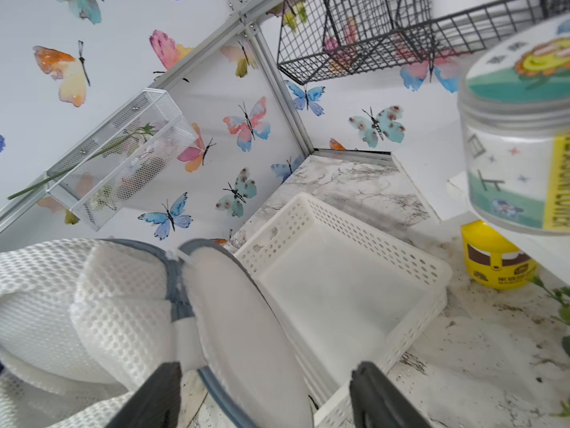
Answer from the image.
If the image were cropped to keep only x < width / 2, would the jar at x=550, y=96 be cut out? Yes.
Would the jar be left of centre in a horizontally flipped copy of this image? Yes.
